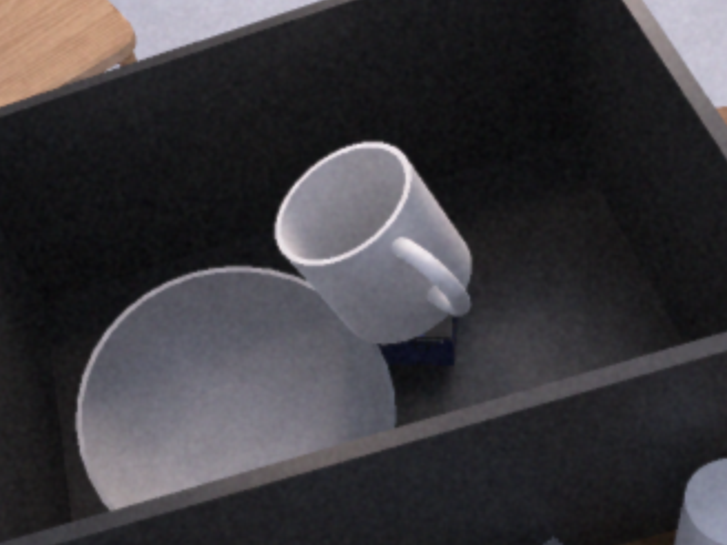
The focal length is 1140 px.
camera-to-mug seen at x=386, y=262 distance ... 23.2 in
the point at x=679, y=391 distance from the mug seen at x=386, y=262 ... 6.1 in
Euclidean distance the point at x=298, y=406 to the point at x=513, y=311 ... 5.9 in
distant one of the point at x=681, y=52, the point at x=679, y=391 ... the point at x=681, y=52
the point at x=298, y=406 z-depth ... 27.4 in
distance camera to the point at x=513, y=311 ... 28.9 in
Euclidean the point at x=681, y=52–the point at x=187, y=521 ... 72.3 in
nearer the camera, the point at x=357, y=535 or the point at x=91, y=52 ... the point at x=357, y=535
